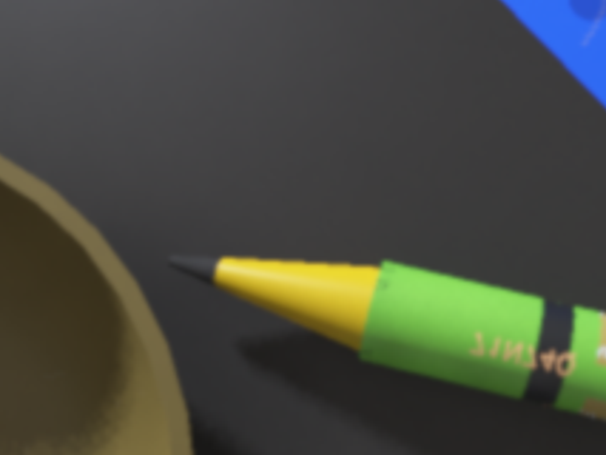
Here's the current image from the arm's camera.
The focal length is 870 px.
Prompt: What distance separates the marker at column 553, row 354 from the camera (mm)?
Response: approx. 133 mm

Prompt: What distance separates the spot at column 419, row 4 from the camera (mm)?
Response: approx. 161 mm

Prompt: What distance separates the spot at column 49, row 1 from the camera (mm)?
Response: approx. 173 mm

Prompt: What distance separates the spot at column 468, row 399 from the camera (mm)?
Response: approx. 151 mm

Prompt: What distance separates the spot at column 140, row 328 from the camera (mm)?
Response: approx. 129 mm

Prompt: What distance separates the spot at column 394, row 445 from the camera (mm)?
Response: approx. 152 mm

